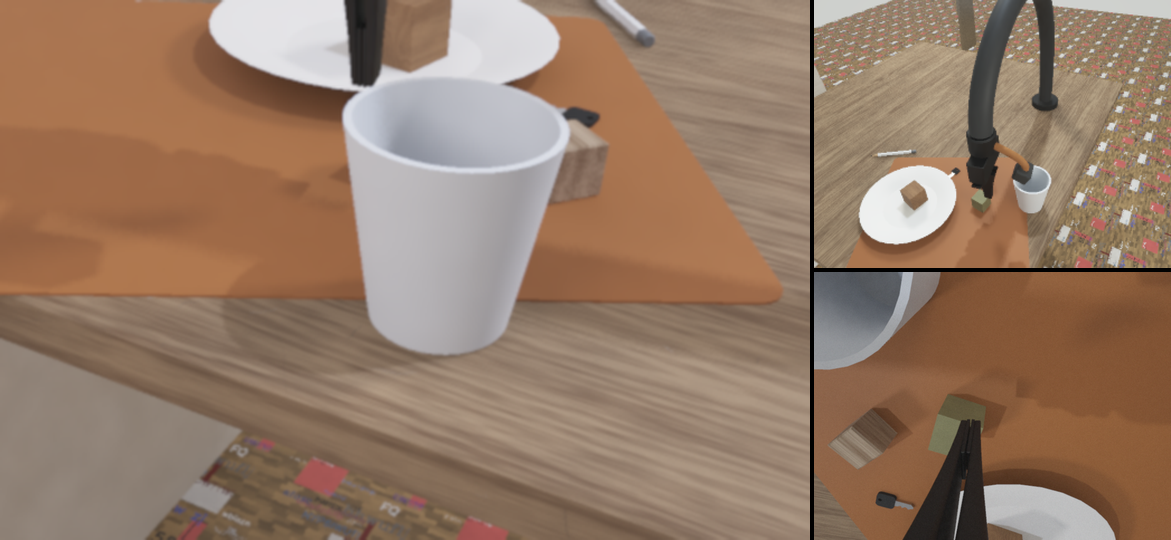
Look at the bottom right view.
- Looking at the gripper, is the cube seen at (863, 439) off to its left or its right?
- To line up with the cube seen at (863, 439), the gripper must shift left.
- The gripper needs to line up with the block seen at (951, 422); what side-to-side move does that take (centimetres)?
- Taken left-right from the claw, the block seen at (951, 422) is located 1.6 cm to the left.
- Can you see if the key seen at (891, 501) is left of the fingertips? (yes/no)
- Yes
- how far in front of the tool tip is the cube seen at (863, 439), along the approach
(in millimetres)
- Counting only the direction the gripper points, the cube seen at (863, 439) is ahead of the jaw tips by 33 mm.
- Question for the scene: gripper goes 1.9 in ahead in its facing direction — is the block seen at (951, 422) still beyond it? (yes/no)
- No
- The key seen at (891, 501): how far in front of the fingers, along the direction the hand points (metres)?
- To be level with the key seen at (891, 501), the gripper must still advance 0.060 m.
